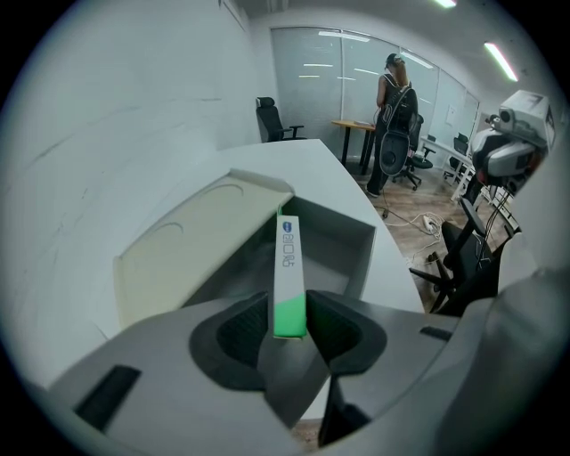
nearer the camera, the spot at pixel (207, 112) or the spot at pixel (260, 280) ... The spot at pixel (260, 280).
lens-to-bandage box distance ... 4.1 inches.
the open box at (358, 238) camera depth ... 6.0 inches.
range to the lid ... 4.3 inches.
